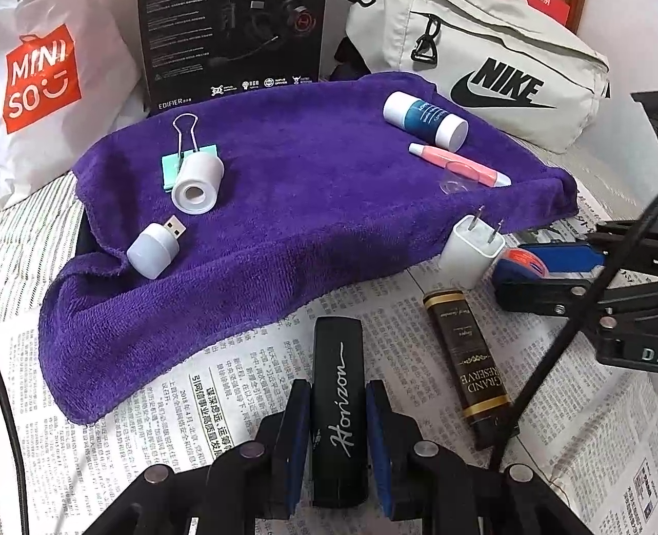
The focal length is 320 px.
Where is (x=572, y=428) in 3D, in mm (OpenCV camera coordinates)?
(124, 76, 108)

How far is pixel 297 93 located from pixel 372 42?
0.17 m

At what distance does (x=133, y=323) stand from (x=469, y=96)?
1.295ft

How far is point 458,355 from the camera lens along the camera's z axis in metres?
0.12

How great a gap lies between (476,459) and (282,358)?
96 mm

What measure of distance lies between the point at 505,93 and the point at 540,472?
1.271ft

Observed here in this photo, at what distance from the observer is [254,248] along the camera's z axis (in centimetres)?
12.2

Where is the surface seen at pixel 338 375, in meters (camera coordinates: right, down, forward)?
(0.004, 0.042, 0.117)

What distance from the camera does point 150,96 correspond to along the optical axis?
0.28 m

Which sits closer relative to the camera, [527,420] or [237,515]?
[237,515]

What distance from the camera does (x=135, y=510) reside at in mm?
46

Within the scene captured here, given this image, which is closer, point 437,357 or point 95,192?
point 437,357

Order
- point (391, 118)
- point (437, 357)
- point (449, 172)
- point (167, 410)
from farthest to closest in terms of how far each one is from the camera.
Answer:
point (391, 118) > point (449, 172) > point (437, 357) > point (167, 410)

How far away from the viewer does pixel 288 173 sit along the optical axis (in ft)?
0.71

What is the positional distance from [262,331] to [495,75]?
0.38 metres

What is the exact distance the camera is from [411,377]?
0.13m

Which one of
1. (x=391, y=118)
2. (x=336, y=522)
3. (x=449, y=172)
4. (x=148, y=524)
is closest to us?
(x=148, y=524)

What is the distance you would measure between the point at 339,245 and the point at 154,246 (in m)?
0.09

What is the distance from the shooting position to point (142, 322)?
0.353ft

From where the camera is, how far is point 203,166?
6.94 inches

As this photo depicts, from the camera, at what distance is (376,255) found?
150 millimetres

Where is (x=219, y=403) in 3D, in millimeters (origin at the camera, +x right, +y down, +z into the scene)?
(-46, 55, 117)

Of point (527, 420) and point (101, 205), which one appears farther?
point (101, 205)
